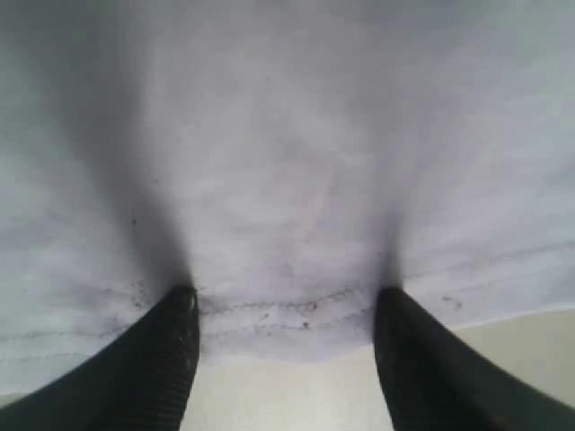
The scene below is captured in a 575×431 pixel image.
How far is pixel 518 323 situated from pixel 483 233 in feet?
0.102

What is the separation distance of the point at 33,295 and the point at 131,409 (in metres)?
0.062

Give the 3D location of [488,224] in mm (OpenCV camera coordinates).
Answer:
(51, 7, 112)

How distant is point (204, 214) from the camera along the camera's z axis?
10.9 centimetres

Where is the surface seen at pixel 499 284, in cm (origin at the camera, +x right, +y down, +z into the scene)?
(5.6, 2.3, 11.8)

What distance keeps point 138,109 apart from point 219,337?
6.5 cm

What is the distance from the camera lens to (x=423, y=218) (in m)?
0.111

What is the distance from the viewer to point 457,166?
0.106m

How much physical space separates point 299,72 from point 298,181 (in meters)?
0.026

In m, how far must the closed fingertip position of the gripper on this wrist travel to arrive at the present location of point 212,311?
0.020

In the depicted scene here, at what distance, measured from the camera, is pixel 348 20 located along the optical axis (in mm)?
93

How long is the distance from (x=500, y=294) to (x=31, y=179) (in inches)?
4.79

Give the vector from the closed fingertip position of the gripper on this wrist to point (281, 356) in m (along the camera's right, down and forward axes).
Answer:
(-0.001, 0.013, 0.006)

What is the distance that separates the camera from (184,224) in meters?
0.110

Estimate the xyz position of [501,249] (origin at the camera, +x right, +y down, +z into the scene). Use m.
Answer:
(0.055, 0.013, 0.115)

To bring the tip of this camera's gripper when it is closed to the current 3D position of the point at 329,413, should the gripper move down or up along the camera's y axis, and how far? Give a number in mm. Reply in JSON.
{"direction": "down", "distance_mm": 33}

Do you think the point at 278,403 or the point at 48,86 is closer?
the point at 48,86

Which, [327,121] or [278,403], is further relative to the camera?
[278,403]

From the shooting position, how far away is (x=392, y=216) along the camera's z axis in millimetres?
111

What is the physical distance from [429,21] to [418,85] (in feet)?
0.043

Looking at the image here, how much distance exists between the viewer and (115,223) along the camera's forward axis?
110mm

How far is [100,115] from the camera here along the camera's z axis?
0.099 meters

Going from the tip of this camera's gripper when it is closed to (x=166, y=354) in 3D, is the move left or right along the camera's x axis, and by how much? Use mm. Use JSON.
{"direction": "left", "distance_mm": 24}

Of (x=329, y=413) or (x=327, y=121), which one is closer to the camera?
(x=327, y=121)

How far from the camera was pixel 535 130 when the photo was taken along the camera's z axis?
0.337ft
